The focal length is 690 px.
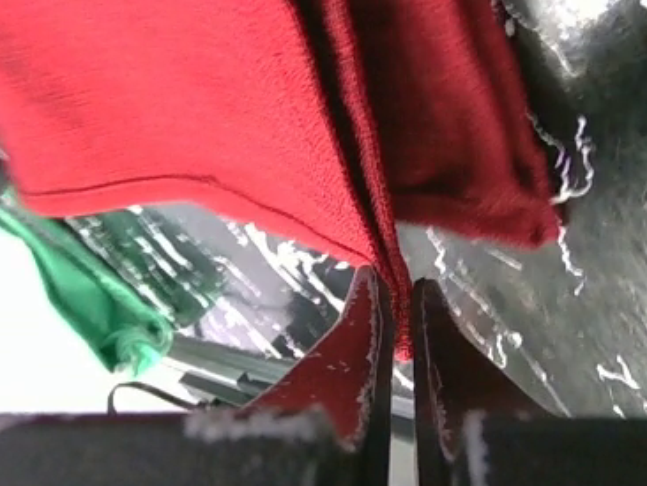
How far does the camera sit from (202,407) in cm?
56.3

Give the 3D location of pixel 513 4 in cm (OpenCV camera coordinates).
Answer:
(3.0, -3.8, 10.5)

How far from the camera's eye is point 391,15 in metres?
0.116

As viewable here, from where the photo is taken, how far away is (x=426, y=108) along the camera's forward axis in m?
0.127

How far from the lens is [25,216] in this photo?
1.558 feet

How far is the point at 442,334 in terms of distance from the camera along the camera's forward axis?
10.8 cm

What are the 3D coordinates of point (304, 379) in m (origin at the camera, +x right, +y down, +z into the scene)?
(-0.002, 0.018, 0.093)

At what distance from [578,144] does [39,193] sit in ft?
0.708

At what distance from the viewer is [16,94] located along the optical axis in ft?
0.779

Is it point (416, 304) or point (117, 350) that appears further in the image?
point (117, 350)

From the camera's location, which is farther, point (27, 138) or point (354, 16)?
point (27, 138)

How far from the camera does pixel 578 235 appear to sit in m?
0.135

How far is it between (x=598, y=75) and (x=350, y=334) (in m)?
0.056

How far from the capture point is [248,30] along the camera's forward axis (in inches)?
5.37

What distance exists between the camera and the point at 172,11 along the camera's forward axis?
0.152 meters

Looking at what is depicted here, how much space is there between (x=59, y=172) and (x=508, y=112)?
185mm

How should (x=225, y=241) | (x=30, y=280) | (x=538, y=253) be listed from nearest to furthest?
1. (x=538, y=253)
2. (x=225, y=241)
3. (x=30, y=280)

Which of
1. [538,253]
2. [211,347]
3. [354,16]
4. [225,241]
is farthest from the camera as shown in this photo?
[211,347]

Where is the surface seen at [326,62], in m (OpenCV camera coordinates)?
(0.001, -0.034, 0.128)

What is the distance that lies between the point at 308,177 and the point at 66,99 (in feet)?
0.352

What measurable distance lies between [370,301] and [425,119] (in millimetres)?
36

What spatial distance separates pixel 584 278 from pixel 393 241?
42 mm

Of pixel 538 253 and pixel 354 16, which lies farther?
pixel 538 253
